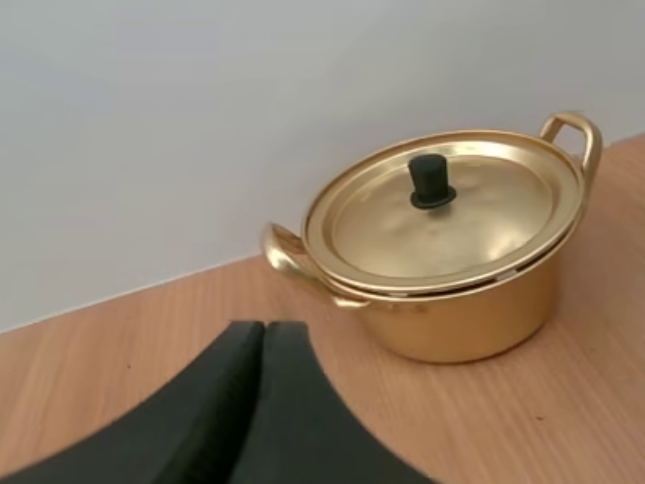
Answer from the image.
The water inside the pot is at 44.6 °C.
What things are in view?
A gold-coloured pot with a lid, a tabletop, a pale wall and dark gripper fingers are in view.
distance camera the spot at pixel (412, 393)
Approximately 365 millimetres
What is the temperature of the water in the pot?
44.6 °C
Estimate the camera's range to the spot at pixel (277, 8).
Approximately 428 millimetres
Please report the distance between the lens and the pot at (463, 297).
Approximately 329 millimetres
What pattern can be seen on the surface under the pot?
It has a light brown wood grain pattern.
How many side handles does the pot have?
The pot has two side handles.
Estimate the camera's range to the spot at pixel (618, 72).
Approximately 492 millimetres
